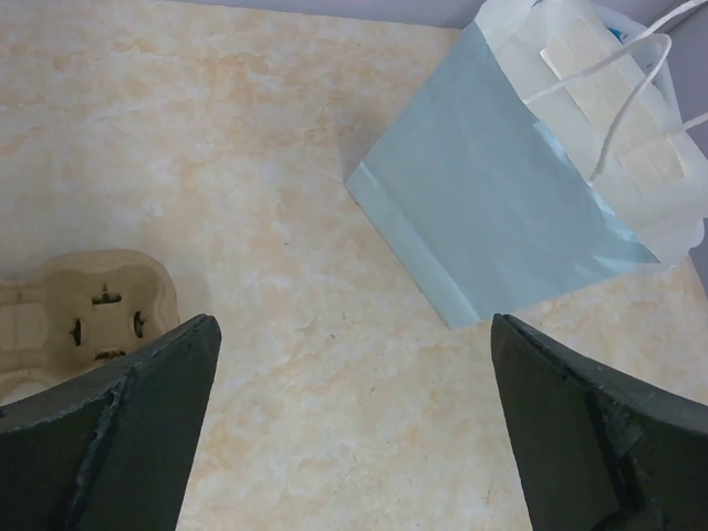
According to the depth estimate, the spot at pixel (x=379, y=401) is 496 mm from the camera.
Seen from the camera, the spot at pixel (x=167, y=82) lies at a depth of 513 mm.
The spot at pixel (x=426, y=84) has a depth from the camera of 378 mm.
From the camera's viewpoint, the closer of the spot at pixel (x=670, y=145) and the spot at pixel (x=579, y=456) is the spot at pixel (x=579, y=456).
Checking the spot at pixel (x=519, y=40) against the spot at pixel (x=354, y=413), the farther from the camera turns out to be the spot at pixel (x=354, y=413).
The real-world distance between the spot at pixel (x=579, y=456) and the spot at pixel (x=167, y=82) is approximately 541 mm.
